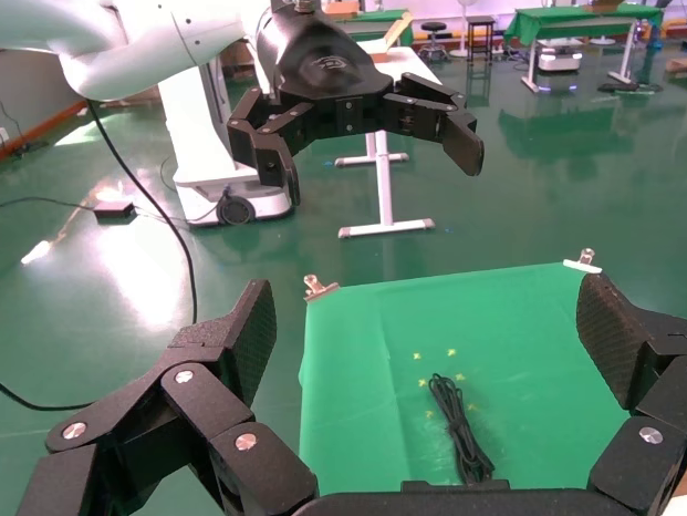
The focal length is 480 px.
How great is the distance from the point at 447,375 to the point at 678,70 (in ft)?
12.719

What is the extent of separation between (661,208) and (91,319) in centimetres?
198.1

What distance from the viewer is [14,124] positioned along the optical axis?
363.5 cm

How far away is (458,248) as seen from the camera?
1.615 metres

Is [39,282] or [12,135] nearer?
[39,282]

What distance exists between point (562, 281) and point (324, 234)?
1004 mm

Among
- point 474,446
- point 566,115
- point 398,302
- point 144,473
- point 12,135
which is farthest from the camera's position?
point 12,135

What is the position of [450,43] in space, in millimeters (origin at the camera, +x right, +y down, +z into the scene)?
(999, -1979, 4395)

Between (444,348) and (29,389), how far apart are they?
1.075 meters

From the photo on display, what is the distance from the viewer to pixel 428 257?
1583mm

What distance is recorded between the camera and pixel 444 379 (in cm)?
75.0

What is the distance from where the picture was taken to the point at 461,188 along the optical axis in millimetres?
2005

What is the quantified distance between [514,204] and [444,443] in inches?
54.25

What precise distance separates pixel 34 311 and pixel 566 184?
1.970 m

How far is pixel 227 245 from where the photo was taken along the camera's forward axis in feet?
5.914

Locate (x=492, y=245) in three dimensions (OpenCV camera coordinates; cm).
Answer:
(51.3, -4.3, 160.9)

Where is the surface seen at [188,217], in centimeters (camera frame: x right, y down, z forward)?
(-60.6, -15.9, 198.9)

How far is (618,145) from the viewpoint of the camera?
7.357ft

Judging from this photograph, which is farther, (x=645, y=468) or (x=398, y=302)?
(x=398, y=302)

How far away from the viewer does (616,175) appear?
197.3 cm

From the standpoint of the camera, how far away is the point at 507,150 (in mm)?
2329

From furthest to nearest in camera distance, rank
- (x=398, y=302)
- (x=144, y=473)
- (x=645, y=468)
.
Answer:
(x=398, y=302)
(x=144, y=473)
(x=645, y=468)
